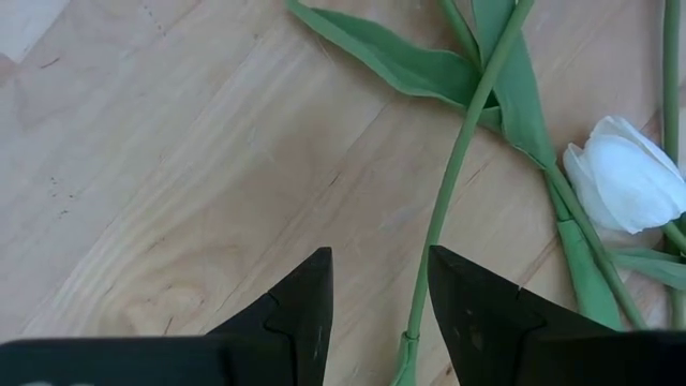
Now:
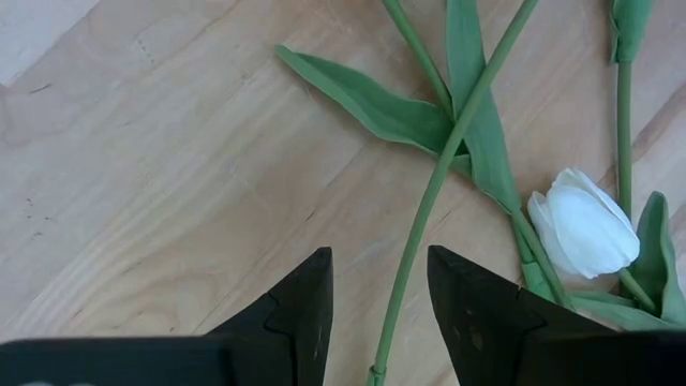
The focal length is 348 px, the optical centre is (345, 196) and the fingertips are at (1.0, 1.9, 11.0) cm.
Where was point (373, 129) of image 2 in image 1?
[395, 83]
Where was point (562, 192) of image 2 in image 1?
[602, 142]
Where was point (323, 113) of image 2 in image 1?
[340, 71]
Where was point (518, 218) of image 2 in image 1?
[553, 173]
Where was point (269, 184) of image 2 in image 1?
[288, 152]
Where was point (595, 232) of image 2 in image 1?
[640, 182]
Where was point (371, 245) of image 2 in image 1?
[398, 209]
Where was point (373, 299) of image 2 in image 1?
[402, 266]
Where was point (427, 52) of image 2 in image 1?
out of view
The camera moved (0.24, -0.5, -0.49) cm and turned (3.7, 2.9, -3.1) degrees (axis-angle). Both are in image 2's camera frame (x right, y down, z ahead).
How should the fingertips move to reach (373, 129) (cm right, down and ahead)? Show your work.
Same point in image 1: (395, 83)
Lens distortion: small
With the camera's turn undone = (395, 83) rotated by (-3.7, -2.9, 3.1) degrees = (382, 110)
Disparity in y = 110 - 129 = -19 px
Pixels from centre = 110 - 196 = -86 px
Depth = (focal length * move down - pixels from centre * move ahead) / disparity = (348 * (-0.5) - (-86) * (-0.49)) / (-19) = (-174 - 42.14) / (-19) = -216.14 / (-19) = 11.4 cm
Right of the camera = (x - centre x) * depth / focal length = (373 - 345) * 11.4 / 348 = 0.9 cm
Down from the camera = (y - centre y) * depth / focal length = (129 - 196) * 11.4 / 348 = -2.2 cm
Offset = (right, down, depth) - fingertips = (0.9, -2.2, 11.4) - (1.0, 1.9, 11.0) = (-0.1, -4.1, 0.4) cm
Between the fingers? no
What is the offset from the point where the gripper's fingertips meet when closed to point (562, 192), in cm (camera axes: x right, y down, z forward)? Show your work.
Same point in image 1: (602, 142)
Lens distortion: small
With the camera's turn undone = (602, 142) rotated by (-3.7, -2.9, 3.1) degrees = (576, 179)
Disparity in x = 576 - 562 = 14 px
Pixels from centre = 576 - 345 = 231 px
Depth = (focal length * move right - pixels from centre * move ahead) / disparity = (348 * 0.24 - 231 * (-0.49)) / 14 = (83.52 - (-113.19)) / 14 = 196.71 / 14 = 14.1 cm
Right of the camera = (x - centre x) * depth / focal length = (562 - 345) * 14.1 / 348 = 8.8 cm
Down from the camera = (y - centre y) * depth / focal length = (192 - 196) * 14.1 / 348 = -0.2 cm
Offset = (right, down, depth) - fingertips = (8.8, -0.2, 14.1) - (1.0, 1.9, 11.0) = (7.8, -2.1, 3.1) cm
Between the fingers? no
